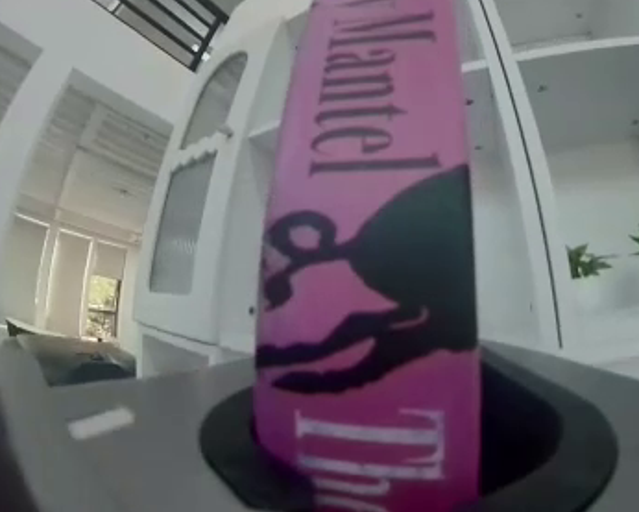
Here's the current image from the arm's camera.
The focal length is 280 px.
So how far away from us is the point at column 207, row 108 in this picture? [cm] Just the number.
57

Which is farther from the spot the photo was taken from, the point at column 615, row 346 or the point at column 390, row 274?
point at column 615, row 346

i need the depth for the point at column 333, row 109
[cm] Just the number.
7

whether the point at column 593, row 228 is farther from the viewer than the point at column 202, row 28
Answer yes or no.
no

